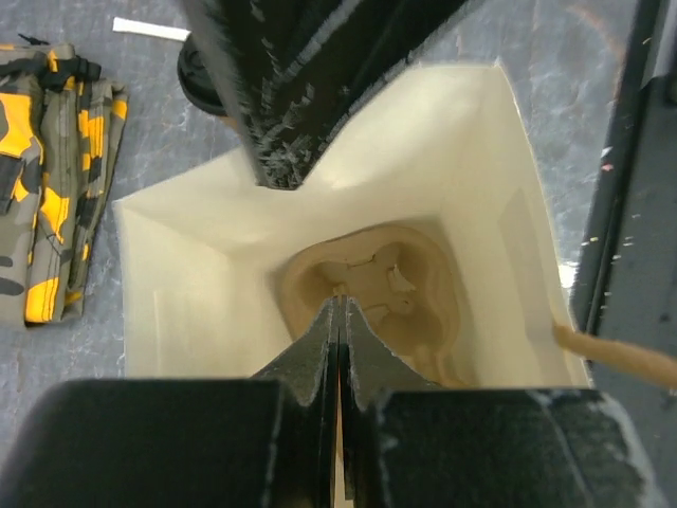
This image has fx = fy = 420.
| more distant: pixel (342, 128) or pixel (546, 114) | pixel (546, 114) |
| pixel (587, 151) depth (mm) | 366 |
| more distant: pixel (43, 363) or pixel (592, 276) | pixel (43, 363) |
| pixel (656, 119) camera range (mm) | 361 |
